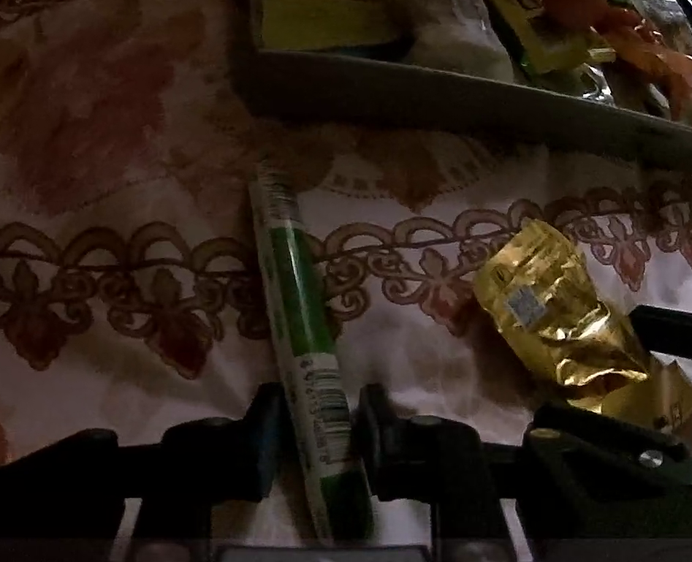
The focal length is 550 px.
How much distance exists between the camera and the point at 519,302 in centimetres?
17.9

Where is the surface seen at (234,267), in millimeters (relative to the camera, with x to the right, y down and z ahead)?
(-37, -5, 177)

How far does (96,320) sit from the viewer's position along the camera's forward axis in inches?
6.12

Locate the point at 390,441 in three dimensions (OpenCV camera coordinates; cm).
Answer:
(1.0, 3.5, 11.5)

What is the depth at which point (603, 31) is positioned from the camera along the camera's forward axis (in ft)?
0.871

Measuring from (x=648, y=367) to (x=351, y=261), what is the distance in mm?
118

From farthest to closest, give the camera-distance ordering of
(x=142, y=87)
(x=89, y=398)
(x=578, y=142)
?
(x=578, y=142) > (x=142, y=87) > (x=89, y=398)

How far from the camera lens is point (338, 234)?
197 mm

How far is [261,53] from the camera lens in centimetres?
18.8

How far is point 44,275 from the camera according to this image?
0.514 ft

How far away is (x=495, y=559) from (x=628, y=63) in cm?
29.0

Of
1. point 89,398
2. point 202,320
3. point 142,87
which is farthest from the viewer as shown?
point 142,87

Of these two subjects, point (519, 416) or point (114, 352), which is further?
point (519, 416)

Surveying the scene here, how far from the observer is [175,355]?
0.158 m

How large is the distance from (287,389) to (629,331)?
5.03 inches

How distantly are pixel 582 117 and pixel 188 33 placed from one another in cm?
17.7

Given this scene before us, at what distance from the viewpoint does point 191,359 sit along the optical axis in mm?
159

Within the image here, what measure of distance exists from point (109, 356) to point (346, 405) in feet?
0.236

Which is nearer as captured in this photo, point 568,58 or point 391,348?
point 391,348

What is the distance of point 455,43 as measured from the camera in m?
0.211

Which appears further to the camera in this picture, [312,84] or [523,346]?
[312,84]

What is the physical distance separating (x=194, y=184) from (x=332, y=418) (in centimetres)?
9.8

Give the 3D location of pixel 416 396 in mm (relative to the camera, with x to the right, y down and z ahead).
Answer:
(22, 37, 169)
